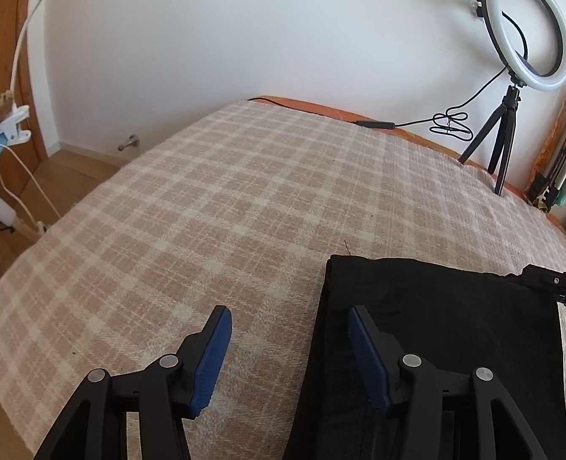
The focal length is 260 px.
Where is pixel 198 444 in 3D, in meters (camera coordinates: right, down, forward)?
(-0.043, 0.105, 0.090)

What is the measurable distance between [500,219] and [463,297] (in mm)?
224

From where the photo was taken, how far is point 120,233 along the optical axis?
187 millimetres

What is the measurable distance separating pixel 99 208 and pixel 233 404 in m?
0.21

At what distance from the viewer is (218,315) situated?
10.4cm

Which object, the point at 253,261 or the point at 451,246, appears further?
the point at 451,246

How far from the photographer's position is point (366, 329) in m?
0.09

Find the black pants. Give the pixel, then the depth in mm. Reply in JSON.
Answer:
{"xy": [441, 334], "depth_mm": 130}

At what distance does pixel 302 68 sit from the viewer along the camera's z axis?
0.46 m

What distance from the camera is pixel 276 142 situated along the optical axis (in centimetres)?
31.9

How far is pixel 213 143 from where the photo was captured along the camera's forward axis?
1.010ft

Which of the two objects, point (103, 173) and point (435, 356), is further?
point (103, 173)

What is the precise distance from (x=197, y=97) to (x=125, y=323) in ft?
2.05

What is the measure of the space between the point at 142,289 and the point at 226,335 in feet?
0.28

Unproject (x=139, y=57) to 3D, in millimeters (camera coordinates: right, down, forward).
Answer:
(-421, -512, 548)

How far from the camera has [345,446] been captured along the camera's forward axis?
7.8cm

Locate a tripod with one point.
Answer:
(508, 107)

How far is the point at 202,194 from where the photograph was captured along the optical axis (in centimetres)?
22.9

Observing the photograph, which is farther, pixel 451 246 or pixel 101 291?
pixel 451 246
